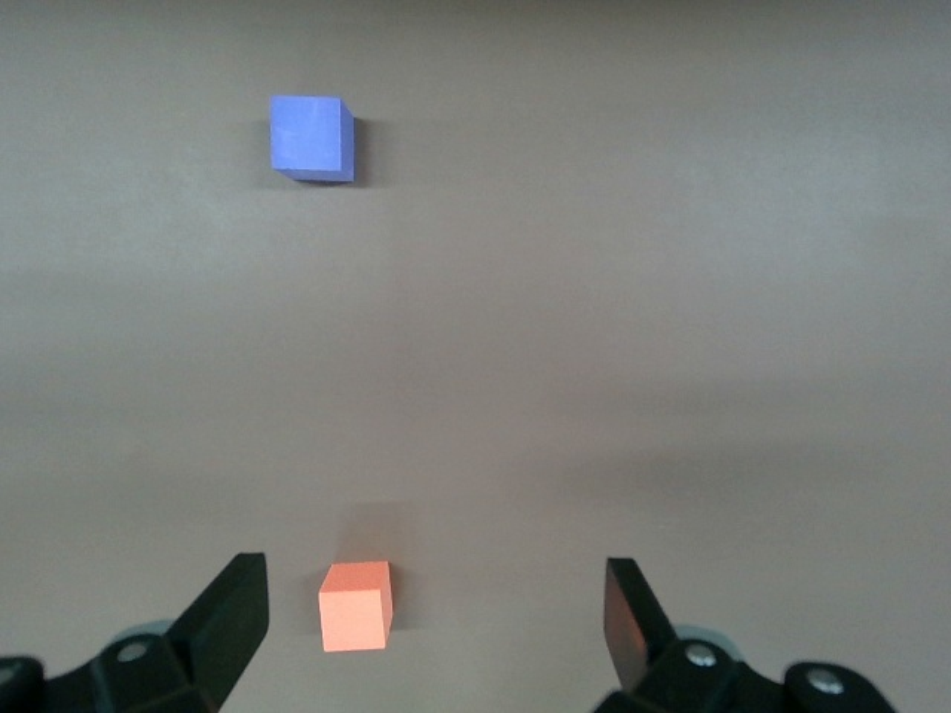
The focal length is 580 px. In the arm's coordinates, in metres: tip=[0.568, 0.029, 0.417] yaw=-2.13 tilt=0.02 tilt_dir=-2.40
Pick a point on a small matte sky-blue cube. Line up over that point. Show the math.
Small matte sky-blue cube: pixel (312, 127)
Where the gripper would land: (455, 367)
Error right in the image: about -0.118 m
Error up in the image: about 0.216 m
Image right, in the arm's axes = (cos(yaw), sin(yaw)) = (cos(-2.13), sin(-2.13)) = (-0.531, -0.848)
Image up, in the arm's axes = (-sin(yaw), cos(yaw)) = (0.848, -0.531)
Move = error right * image right + error up * image up = -0.118 * (-0.531, -0.848) + 0.216 * (0.848, -0.531) = (0.246, -0.015) m
Goal = tip + move = (0.568, 0.029) + (0.246, -0.015) = (0.814, 0.014) m
Distance to move = sqrt(0.246^2 + (-0.015)^2) = 0.246 m
Lined up already (within 0.02 m)? 0.246 >= 0.02, so no
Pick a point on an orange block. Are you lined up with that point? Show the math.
Orange block: pixel (354, 594)
Where the gripper would land: (455, 367)
Error right in the image: about -0.100 m
Error up in the image: about -0.214 m
Image right, in the arm's axes = (cos(yaw), sin(yaw)) = (cos(-2.13), sin(-2.13)) = (-0.531, -0.848)
Image up, in the arm's axes = (-sin(yaw), cos(yaw)) = (0.848, -0.531)
Move = error right * image right + error up * image up = -0.100 * (-0.531, -0.848) + (-0.214) * (0.848, -0.531) = (-0.128, 0.198) m
Goal = tip + move = (0.568, 0.029) + (-0.128, 0.198) = (0.440, 0.227) m
Distance to move = sqrt((-0.128)^2 + 0.198^2) = 0.236 m
Lined up (within 0.02 m)? 0.236 >= 0.02, so no
